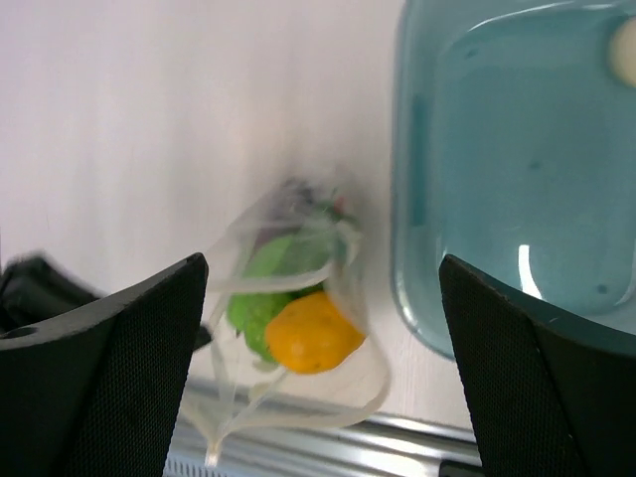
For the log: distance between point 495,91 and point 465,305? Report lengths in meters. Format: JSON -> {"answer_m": 0.354}
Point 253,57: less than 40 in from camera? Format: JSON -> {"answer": true}
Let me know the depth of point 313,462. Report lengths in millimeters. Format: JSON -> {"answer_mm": 483}
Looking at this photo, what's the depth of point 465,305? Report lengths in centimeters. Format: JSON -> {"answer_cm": 12.1}
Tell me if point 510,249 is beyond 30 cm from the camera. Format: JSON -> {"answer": true}
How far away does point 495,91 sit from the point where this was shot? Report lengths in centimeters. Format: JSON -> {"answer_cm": 39.9}
